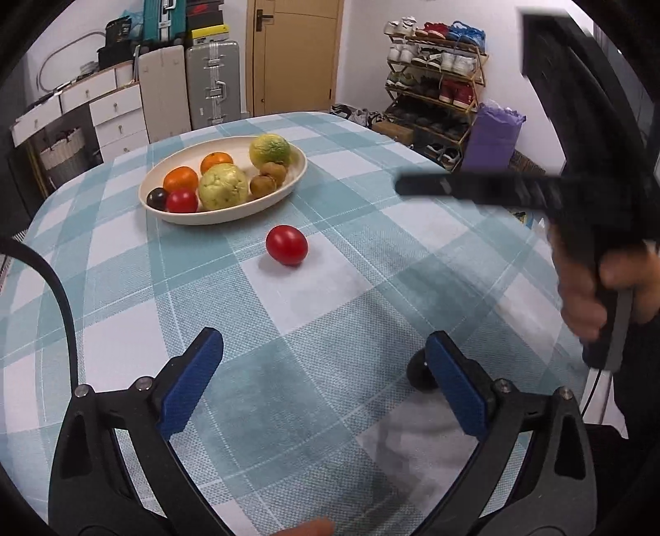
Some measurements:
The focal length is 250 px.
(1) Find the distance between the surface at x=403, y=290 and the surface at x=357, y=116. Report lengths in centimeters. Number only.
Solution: 246.4
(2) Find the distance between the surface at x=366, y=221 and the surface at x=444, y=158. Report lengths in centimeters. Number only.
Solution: 175.4
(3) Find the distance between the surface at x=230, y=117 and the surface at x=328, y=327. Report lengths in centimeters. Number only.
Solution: 201.2
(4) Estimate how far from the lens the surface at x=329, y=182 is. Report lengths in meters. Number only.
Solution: 0.316
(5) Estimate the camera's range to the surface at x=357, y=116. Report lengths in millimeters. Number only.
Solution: 2196
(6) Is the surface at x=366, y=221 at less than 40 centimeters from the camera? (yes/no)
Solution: Yes.
